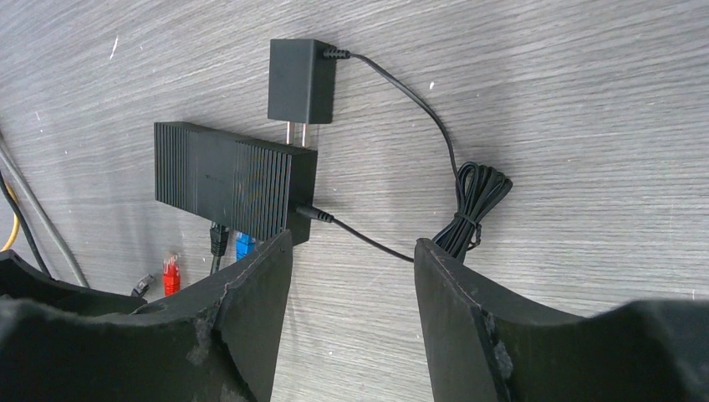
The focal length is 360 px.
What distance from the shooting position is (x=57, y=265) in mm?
479

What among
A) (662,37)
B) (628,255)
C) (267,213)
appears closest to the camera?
(662,37)

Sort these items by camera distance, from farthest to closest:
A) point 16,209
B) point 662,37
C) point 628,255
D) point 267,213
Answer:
point 16,209, point 267,213, point 628,255, point 662,37

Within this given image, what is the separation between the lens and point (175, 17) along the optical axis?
0.952 feet

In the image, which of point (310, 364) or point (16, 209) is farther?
point (16, 209)

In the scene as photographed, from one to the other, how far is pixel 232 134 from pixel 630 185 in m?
0.247

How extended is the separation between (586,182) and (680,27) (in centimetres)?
7.3

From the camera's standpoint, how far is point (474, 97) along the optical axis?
194 mm

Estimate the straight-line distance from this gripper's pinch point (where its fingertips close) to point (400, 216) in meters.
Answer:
0.084

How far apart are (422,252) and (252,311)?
0.196 ft

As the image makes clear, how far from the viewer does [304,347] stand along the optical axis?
0.947 ft

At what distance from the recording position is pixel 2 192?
0.523 meters

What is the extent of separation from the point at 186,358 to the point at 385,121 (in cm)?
18.3

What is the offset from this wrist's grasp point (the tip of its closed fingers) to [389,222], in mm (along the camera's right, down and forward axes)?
(24, -4, 83)

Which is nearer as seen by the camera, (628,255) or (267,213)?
(628,255)

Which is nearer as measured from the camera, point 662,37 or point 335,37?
point 662,37

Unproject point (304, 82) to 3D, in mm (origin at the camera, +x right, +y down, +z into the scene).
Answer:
(-31, -71, 214)

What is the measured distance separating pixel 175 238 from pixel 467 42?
303 millimetres

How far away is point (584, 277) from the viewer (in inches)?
7.26

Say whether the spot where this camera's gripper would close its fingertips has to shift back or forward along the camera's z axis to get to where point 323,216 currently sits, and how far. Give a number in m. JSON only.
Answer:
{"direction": "forward", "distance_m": 0.089}

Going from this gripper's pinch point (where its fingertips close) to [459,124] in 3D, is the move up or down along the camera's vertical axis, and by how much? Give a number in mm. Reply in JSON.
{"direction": "up", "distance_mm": 60}

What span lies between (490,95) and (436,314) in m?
0.133

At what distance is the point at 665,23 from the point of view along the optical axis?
0.500 feet

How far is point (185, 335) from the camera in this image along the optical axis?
6.0cm

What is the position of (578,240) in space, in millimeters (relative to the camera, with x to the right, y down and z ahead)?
(113, 20, 183)

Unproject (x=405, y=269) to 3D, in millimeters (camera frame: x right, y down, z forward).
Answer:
(32, 43, 233)

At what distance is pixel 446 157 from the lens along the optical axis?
20.7 cm
